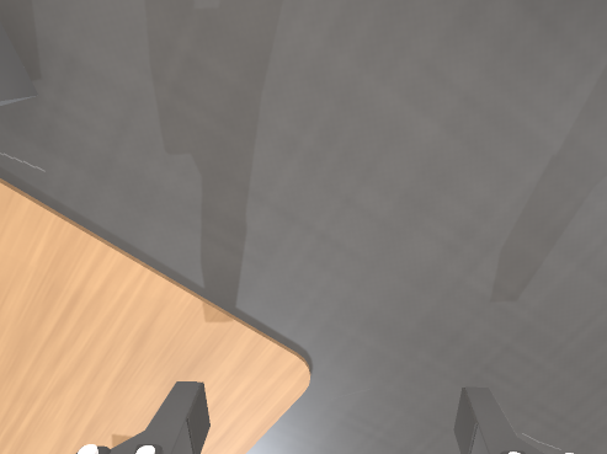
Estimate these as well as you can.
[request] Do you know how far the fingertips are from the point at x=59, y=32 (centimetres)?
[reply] 13.3
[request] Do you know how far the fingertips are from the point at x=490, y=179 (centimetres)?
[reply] 9.0
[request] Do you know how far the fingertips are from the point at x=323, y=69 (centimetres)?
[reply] 10.5
